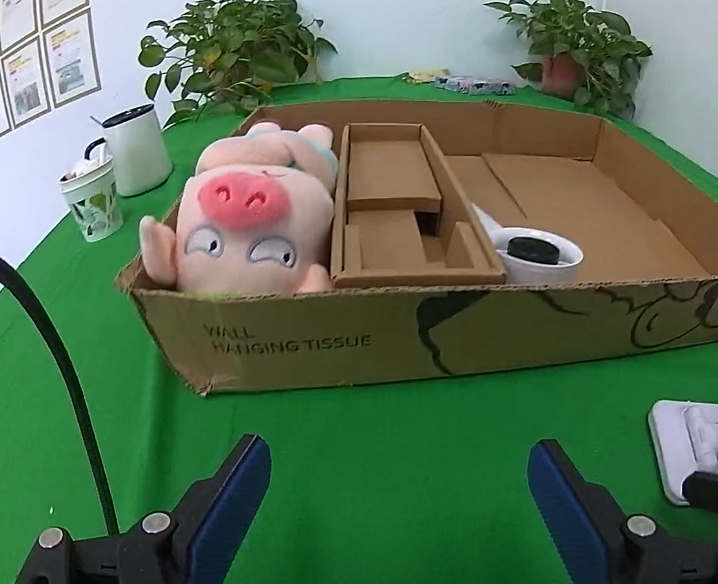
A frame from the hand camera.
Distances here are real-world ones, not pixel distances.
Q1. Straight-line distance, the spot at pixel (200, 311) to the spot at pixel (239, 425)? Reply in plain English.
A1. 6.7 centimeters or so.

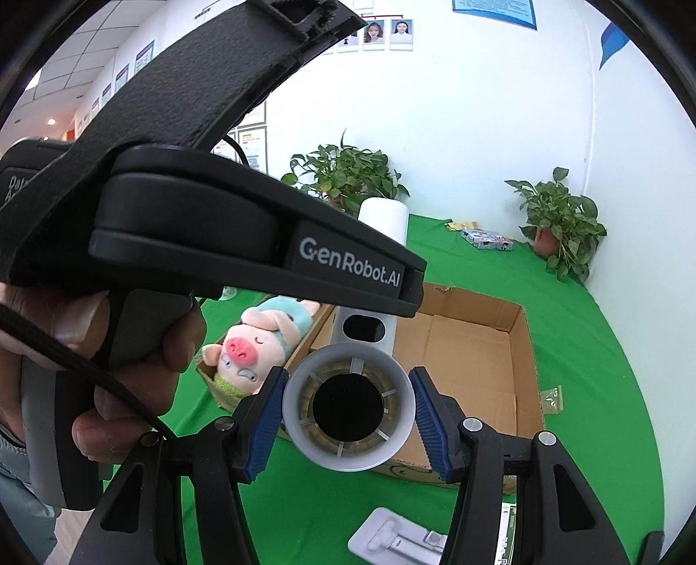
Q2. Straight-line distance, the spot at pixel (296, 116) to the spot at pixel (309, 175)? Reply in plain English.
A2. 40.8 centimeters or so.

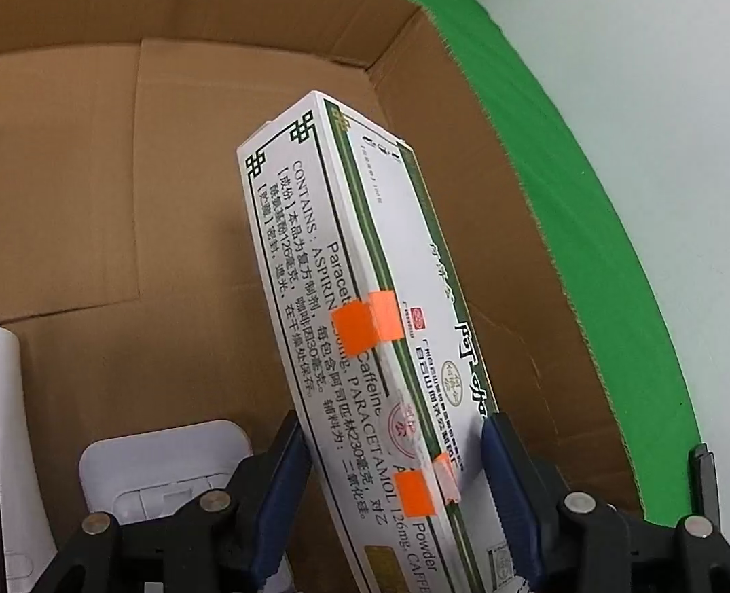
Q3. Straight-line distance, the spot at pixel (329, 3) to the spot at pixel (538, 151)? Reply in plain English.
A3. 31.8 centimeters or so.

